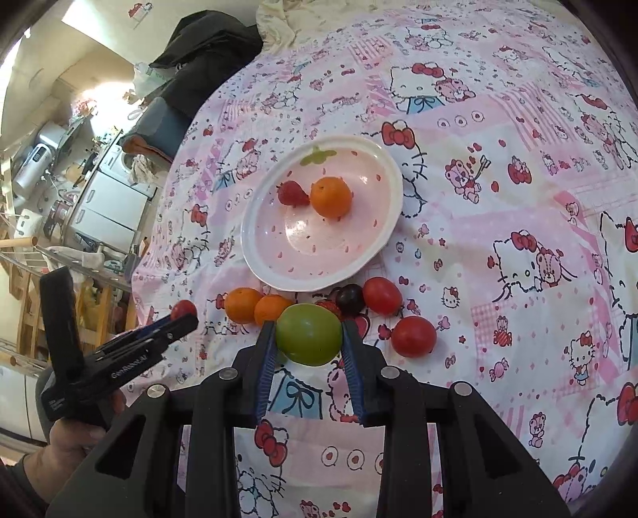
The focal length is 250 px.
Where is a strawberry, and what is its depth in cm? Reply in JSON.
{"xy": [293, 194], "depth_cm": 28.8}
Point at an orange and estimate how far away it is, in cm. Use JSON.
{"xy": [331, 197], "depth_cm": 24.0}
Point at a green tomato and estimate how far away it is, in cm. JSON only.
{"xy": [309, 339], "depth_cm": 10.6}
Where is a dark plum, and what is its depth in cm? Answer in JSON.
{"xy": [350, 299], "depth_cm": 21.0}
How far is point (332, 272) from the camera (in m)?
0.232
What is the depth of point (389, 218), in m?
0.211
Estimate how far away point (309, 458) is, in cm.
16.1
